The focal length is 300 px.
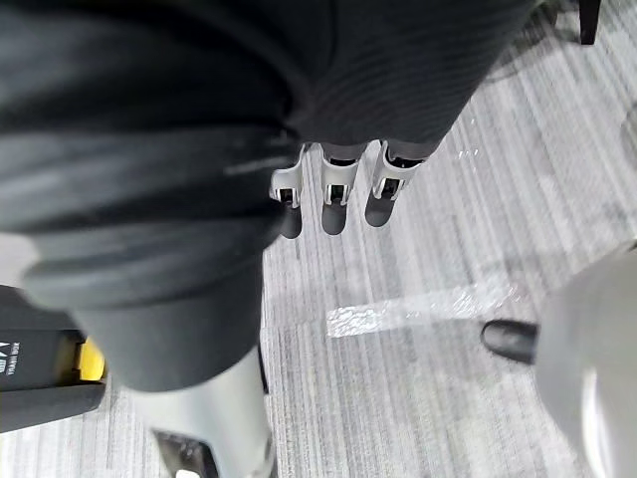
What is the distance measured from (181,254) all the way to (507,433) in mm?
644

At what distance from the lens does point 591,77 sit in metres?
0.59

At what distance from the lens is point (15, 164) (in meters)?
0.04

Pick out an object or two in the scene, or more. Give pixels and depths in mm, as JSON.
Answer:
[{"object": "shiny strip", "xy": [417, 310], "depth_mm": 582}]

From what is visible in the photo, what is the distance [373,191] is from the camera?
15.6cm

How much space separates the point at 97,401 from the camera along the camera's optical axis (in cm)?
76.7

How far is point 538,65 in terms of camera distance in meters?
0.63

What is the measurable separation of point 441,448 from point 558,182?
1.723 feet

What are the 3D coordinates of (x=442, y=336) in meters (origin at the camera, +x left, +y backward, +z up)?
(-0.247, -0.558, -0.157)

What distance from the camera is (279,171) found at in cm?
12.1

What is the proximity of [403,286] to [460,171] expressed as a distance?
0.27 m

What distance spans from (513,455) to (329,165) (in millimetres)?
610

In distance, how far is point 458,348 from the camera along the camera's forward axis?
1.788 ft

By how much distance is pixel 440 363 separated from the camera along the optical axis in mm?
549

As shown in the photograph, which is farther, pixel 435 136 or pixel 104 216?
pixel 435 136

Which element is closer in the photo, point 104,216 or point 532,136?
point 104,216

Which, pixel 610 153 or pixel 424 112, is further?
pixel 610 153

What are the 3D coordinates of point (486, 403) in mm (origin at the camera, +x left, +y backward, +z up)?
(-303, -515, -260)
